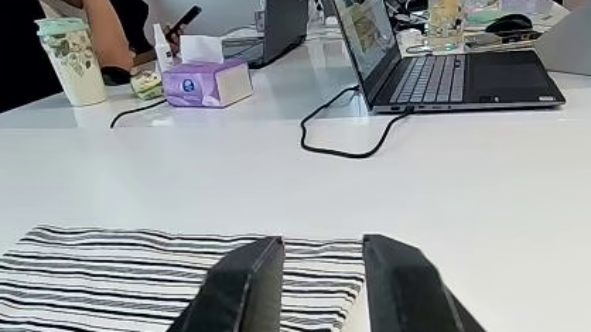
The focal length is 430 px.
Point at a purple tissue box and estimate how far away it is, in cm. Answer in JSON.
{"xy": [194, 85], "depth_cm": 72.1}
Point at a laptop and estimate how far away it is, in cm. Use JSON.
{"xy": [410, 85], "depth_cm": 67.4}
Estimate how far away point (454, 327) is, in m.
0.065
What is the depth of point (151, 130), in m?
0.647
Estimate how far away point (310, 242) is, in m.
0.346
